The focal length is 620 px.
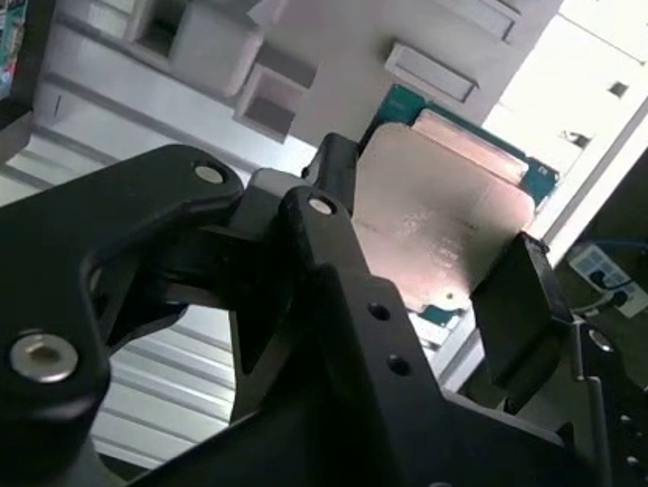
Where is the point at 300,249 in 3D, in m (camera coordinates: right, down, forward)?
(-0.003, 0.001, 0.096)

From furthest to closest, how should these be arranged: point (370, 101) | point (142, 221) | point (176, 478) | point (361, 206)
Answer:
point (370, 101), point (361, 206), point (142, 221), point (176, 478)

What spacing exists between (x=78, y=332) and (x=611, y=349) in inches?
3.62

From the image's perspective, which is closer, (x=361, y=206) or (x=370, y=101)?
(x=361, y=206)

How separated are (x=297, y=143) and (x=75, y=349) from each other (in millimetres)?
355

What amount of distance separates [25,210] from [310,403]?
1.69 inches

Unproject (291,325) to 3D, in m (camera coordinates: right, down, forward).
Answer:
(-0.005, 0.012, 0.093)

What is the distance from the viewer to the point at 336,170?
130mm

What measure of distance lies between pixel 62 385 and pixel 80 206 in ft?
0.10

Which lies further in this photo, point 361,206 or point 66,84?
point 66,84

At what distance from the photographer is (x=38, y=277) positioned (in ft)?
0.23

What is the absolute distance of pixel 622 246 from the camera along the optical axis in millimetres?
1312

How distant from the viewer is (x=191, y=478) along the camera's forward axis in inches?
2.47

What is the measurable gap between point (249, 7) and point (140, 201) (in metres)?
0.19

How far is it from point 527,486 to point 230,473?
39mm

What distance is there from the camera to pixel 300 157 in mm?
417

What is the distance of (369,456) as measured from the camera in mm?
65

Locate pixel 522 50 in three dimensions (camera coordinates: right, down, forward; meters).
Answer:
(0.119, -0.116, 0.358)

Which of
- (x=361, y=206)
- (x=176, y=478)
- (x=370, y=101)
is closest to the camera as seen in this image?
(x=176, y=478)

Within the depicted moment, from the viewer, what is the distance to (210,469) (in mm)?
64

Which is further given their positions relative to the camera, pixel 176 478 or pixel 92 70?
pixel 92 70

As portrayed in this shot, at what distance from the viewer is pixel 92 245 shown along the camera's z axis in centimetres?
8.0

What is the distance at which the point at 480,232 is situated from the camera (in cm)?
14.4
